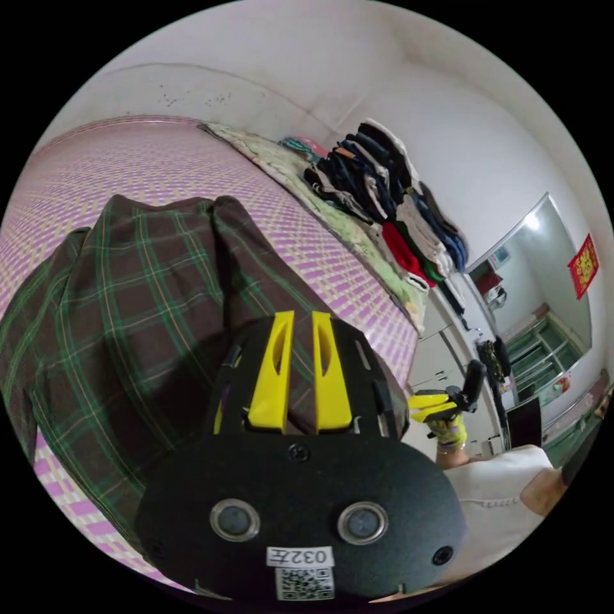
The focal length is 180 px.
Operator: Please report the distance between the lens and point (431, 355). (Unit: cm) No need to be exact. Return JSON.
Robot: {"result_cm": 136}
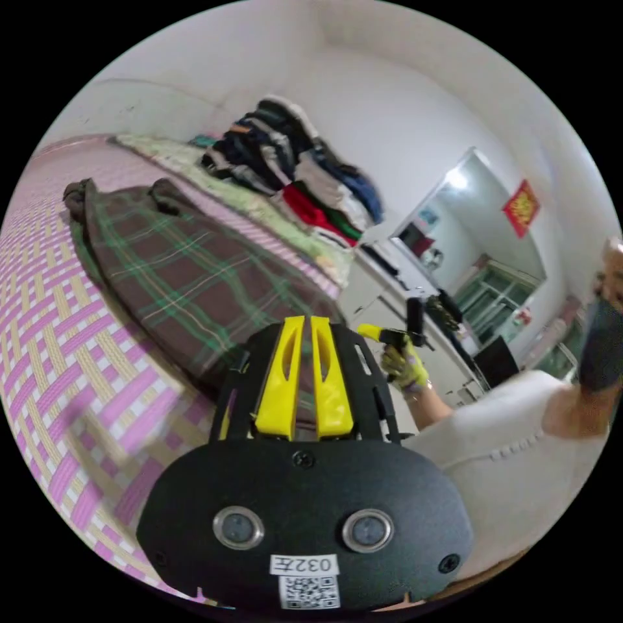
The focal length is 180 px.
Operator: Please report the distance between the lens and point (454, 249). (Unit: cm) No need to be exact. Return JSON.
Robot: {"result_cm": 288}
